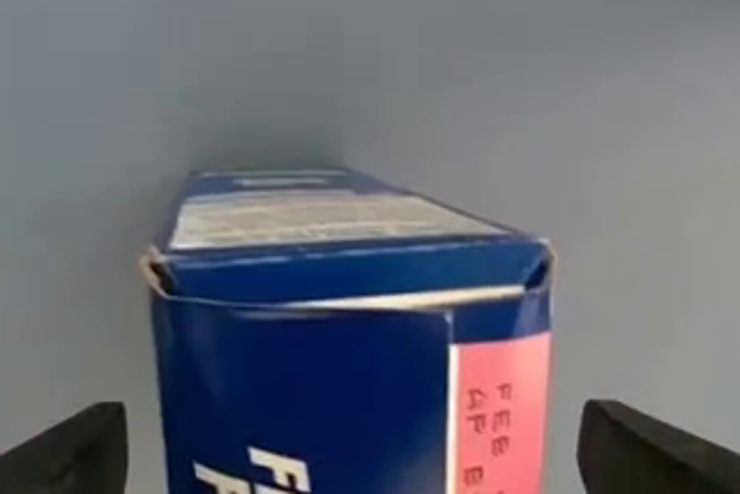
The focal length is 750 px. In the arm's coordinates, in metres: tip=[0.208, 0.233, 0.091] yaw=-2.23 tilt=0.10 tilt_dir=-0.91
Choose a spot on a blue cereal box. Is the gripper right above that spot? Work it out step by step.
Blue cereal box: at (356, 303)
Going straight down, the gripper lands at: (371, 440)
Gap right in the image ≈ -0.006 m
Gap up in the image ≈ 0.027 m
Image right, in the arm's axes = (cos(yaw), sin(yaw)) = (cos(-2.23), sin(-2.23)) = (-0.612, -0.790)
Image up, in the arm's axes = (-sin(yaw), cos(yaw)) = (0.790, -0.612)
Move = gap right × image right + gap up × image up = -0.006 × (-0.612, -0.790) + 0.027 × (0.790, -0.612) = (0.025, -0.012) m
New position = tip + move = (0.208, 0.233) + (0.025, -0.012) = (0.233, 0.221) m
Distance to move = √(0.025² + (-0.012)²) = 0.028 m
Lined up (within 0.02 m)? 0.028 ≥ 0.02, so no
